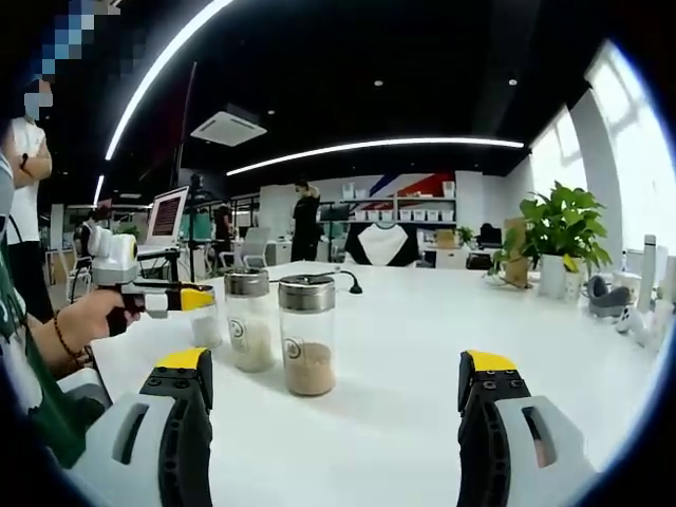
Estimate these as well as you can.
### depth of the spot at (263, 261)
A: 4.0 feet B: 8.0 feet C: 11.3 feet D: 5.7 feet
B

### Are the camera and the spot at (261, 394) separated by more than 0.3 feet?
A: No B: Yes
B

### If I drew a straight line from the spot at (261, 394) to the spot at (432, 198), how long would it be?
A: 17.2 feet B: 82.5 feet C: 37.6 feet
A

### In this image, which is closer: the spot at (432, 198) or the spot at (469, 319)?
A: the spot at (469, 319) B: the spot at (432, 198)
A

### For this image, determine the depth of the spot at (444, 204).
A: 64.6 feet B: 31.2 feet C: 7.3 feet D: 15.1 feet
D

